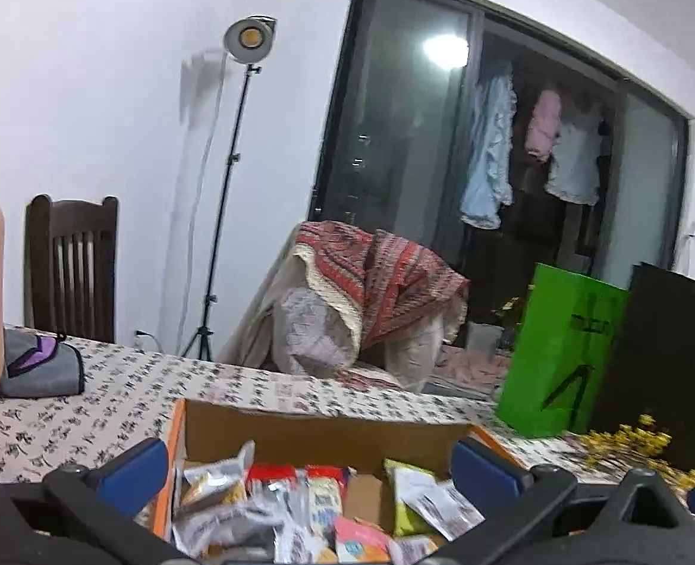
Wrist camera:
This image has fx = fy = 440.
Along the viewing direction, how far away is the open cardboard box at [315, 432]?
42.8 cm
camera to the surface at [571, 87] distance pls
258.3 cm
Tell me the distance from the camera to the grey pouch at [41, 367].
47.2 cm
